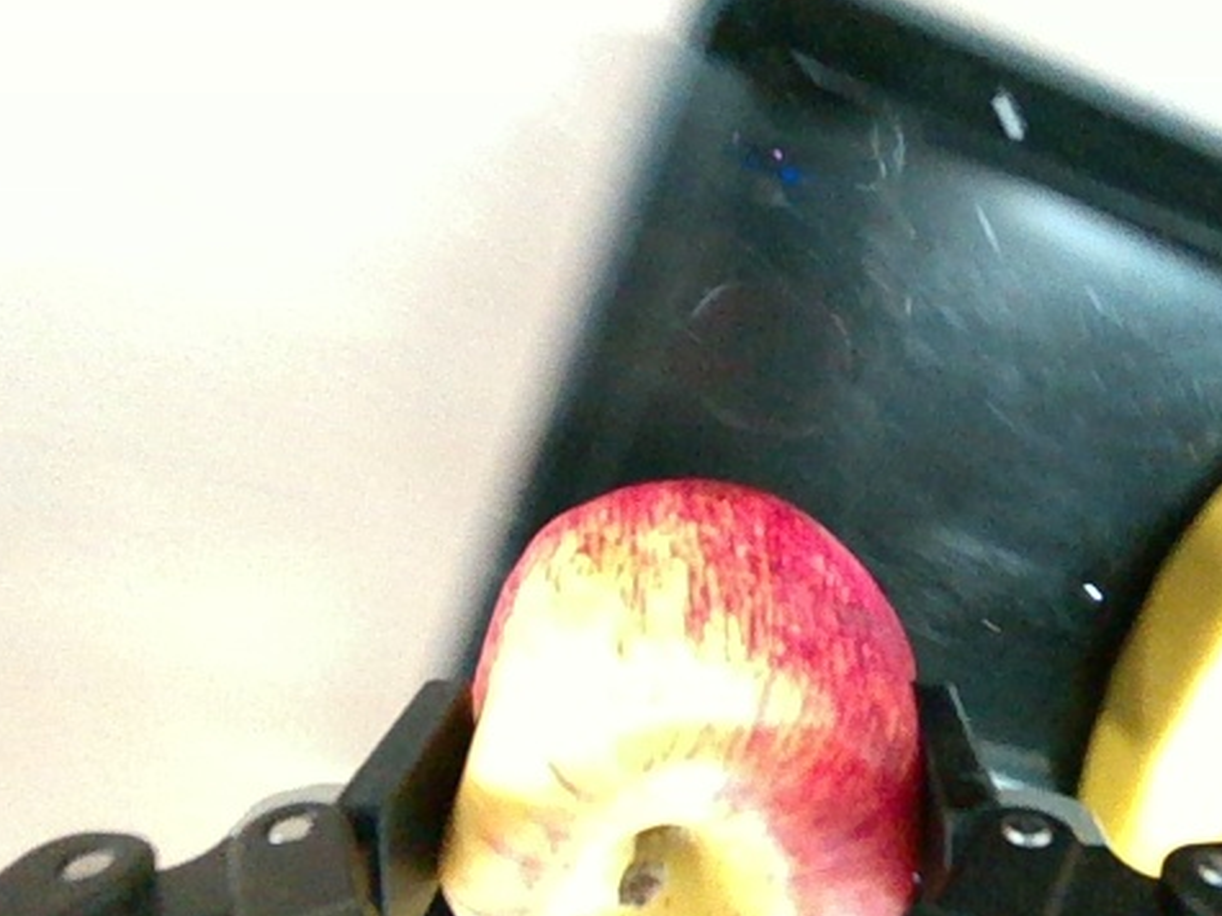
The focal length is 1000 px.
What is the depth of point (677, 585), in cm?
14.0
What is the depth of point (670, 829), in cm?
13.2
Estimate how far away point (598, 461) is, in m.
0.294
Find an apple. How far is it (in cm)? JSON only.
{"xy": [685, 806], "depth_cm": 12.7}
